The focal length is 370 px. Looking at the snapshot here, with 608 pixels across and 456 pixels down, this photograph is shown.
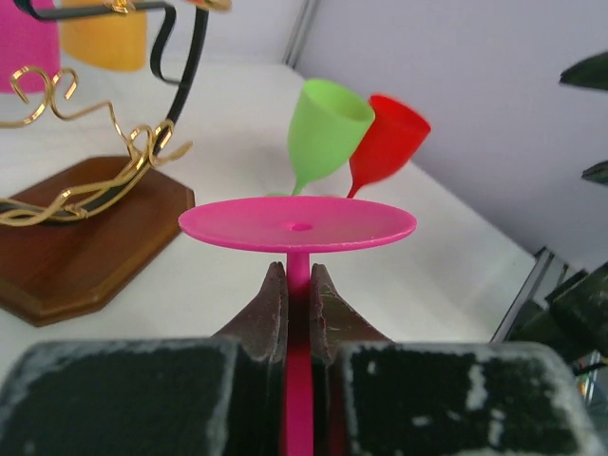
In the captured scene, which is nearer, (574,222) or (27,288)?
(27,288)

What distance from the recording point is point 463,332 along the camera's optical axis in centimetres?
45.3

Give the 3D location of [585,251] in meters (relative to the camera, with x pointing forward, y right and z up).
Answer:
(0.666, 0.509, -0.041)

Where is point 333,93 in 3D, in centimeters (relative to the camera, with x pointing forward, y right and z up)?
(42.0, 3.1, 15.4)

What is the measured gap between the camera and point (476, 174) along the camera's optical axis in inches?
29.31

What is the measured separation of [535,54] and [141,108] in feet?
2.139

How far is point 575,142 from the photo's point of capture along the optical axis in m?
0.626

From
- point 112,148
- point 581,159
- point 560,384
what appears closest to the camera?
point 560,384

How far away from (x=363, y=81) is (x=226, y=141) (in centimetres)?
42.8

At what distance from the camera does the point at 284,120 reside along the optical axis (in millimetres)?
691

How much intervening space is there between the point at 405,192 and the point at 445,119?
8.39 inches

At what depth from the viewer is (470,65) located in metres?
0.693

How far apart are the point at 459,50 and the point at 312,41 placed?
364 mm

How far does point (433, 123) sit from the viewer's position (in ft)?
2.530

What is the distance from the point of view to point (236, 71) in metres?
0.771

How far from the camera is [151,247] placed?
0.356 m

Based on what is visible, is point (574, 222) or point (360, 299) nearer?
point (360, 299)

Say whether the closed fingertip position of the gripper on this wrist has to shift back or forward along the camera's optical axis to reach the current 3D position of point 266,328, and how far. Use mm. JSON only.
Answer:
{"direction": "back", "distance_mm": 64}

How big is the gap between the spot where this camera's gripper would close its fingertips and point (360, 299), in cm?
29.1

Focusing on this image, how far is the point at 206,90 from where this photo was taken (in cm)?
66.1

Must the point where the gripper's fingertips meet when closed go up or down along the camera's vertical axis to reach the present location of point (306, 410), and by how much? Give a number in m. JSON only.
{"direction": "down", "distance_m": 0.035}

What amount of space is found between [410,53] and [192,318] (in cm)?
69.2

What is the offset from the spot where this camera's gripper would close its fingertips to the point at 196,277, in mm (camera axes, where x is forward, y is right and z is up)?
(214, -107, -30)

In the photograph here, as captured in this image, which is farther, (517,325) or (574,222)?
(574,222)

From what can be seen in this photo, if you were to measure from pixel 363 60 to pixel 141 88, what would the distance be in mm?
489

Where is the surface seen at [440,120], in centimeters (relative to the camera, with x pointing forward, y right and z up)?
(75.9, 27.5, 22.4)

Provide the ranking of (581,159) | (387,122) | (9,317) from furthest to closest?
1. (581,159)
2. (387,122)
3. (9,317)
